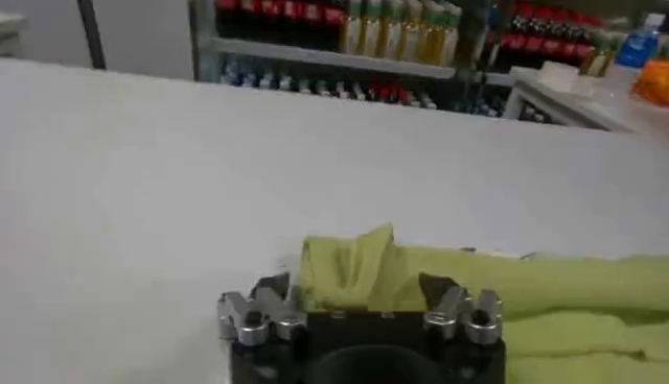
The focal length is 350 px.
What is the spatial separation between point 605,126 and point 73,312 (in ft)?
3.25

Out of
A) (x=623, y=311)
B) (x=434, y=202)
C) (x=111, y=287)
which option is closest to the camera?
(x=111, y=287)

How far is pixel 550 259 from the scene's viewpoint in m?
0.29

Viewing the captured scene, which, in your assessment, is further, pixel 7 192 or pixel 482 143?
pixel 482 143

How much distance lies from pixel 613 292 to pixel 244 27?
1.26 metres

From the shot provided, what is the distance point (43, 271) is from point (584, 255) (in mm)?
435

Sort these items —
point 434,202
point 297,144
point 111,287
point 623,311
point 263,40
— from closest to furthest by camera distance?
point 111,287 < point 623,311 < point 434,202 < point 297,144 < point 263,40

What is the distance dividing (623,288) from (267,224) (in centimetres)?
28.5

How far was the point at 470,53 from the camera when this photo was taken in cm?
120.1

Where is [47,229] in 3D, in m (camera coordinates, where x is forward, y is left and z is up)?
(0.257, 0.216, -0.024)

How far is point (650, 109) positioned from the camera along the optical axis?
0.92 m

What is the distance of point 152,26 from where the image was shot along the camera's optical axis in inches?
64.77

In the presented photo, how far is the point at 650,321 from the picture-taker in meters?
0.26

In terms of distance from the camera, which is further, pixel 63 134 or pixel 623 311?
pixel 63 134

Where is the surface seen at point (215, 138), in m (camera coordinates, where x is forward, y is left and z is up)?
(0.417, 0.145, 0.071)

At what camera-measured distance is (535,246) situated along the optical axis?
0.32 metres

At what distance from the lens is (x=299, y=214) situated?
12.39 inches

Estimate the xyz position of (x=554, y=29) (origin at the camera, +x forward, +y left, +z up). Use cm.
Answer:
(127.7, -81.7, 62.4)

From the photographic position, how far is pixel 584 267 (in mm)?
280

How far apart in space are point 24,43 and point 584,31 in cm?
246.7

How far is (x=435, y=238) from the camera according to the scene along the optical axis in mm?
312

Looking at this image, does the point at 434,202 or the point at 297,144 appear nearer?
the point at 434,202

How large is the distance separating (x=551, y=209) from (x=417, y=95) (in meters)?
1.18
